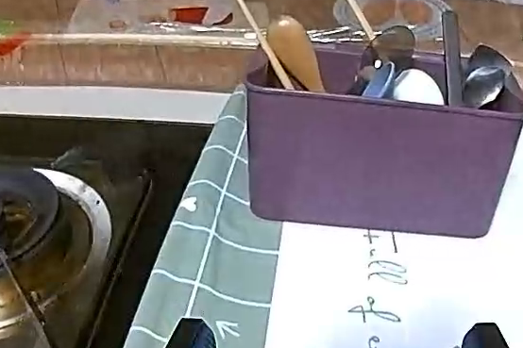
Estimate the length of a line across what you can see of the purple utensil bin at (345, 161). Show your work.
Actual size ≈ 17.8 cm
Opposite edges: (248, 125), (513, 152)
Apparent size = √((513 − 248)² + (152 − 125)²) = 266 px
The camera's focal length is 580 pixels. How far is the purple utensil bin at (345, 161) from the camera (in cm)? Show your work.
Distance from the camera = focal length × actual size ÷ apparent size = 580 × 17.8 ÷ 266 = 38.8 cm
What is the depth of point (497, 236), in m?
0.425
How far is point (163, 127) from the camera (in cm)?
49.9
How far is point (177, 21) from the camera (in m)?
0.543
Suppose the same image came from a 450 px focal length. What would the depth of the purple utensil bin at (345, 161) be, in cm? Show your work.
Distance from the camera = focal length × actual size ÷ apparent size = 450 × 17.8 ÷ 266 = 30.1 cm
